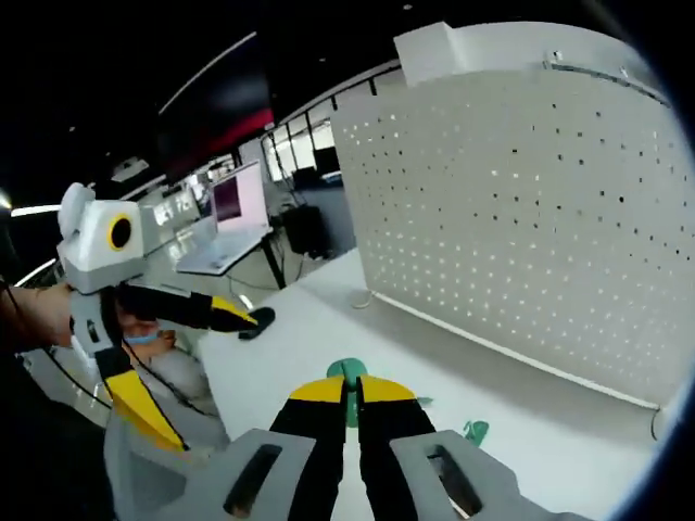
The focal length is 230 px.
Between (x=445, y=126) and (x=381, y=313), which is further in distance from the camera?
(x=381, y=313)

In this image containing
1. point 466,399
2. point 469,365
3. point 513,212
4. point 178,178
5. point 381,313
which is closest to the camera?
point 513,212

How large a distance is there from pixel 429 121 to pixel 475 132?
6.0cm

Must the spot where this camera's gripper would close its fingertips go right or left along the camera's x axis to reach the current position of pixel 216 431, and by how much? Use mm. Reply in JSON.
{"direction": "left", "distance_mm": 225}

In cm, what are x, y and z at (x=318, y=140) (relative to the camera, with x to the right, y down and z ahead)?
(-75.7, -295.8, 468.2)

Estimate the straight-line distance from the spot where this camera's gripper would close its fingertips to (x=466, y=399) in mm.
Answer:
219

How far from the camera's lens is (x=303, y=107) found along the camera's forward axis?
14.316 ft

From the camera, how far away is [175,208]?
13.575ft

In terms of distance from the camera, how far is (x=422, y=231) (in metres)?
0.321

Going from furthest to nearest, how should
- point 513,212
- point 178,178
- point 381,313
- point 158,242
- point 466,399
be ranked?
point 158,242, point 178,178, point 381,313, point 466,399, point 513,212

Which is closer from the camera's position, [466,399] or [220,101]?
[466,399]

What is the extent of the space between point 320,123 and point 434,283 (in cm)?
522.0

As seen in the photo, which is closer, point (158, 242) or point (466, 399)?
point (466, 399)

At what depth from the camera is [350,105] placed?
0.296 metres

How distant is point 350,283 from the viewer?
56.1 cm

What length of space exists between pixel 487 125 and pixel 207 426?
555 mm

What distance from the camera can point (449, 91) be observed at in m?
0.183

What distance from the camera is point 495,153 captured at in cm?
18.7

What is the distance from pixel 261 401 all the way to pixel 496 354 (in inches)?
14.93

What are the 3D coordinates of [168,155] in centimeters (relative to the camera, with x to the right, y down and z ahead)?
(-71.5, -44.3, 60.4)

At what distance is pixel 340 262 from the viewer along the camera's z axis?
676 millimetres

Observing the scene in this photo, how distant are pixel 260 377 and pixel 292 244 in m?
2.617

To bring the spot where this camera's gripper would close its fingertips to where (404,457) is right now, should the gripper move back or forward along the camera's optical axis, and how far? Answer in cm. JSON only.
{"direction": "back", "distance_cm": 8.3}

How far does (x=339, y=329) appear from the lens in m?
0.429

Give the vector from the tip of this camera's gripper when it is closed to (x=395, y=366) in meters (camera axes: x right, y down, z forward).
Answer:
(0.057, 0.095, 0.200)

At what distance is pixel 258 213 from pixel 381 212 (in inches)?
20.22

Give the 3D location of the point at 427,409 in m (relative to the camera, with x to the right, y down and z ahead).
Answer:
(0.099, 0.185, 0.249)
